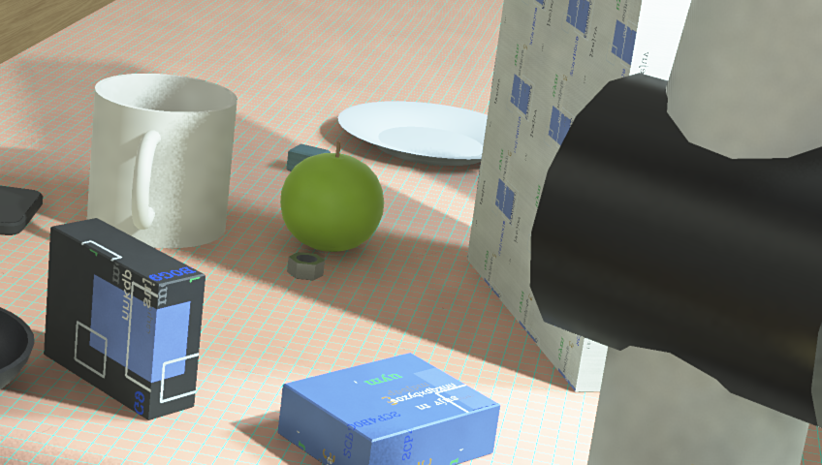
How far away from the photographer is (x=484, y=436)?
2.689 feet

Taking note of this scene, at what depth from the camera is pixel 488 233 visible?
104.5cm

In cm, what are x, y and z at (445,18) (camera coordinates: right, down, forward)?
(3.6, -22.3, 175.5)

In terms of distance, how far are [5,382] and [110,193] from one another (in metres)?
0.258

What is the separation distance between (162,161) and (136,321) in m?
0.225

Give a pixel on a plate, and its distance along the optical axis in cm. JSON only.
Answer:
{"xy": [419, 131], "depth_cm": 133.4}

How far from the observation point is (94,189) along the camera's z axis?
104.5cm

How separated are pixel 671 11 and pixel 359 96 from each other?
608 mm

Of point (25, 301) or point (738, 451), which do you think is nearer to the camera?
point (738, 451)

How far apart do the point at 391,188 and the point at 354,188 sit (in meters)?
0.167

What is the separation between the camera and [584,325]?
61.4cm

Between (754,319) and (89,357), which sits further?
(89,357)

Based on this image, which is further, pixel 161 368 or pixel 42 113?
pixel 42 113

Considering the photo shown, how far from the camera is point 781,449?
60.7 centimetres

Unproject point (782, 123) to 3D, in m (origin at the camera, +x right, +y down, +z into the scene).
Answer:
(0.126, -0.037, 0.568)

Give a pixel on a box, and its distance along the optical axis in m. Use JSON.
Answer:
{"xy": [388, 416], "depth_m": 0.792}

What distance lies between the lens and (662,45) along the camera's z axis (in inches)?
33.41

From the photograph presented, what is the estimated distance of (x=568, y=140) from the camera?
0.601 m

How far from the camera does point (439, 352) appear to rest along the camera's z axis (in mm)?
939
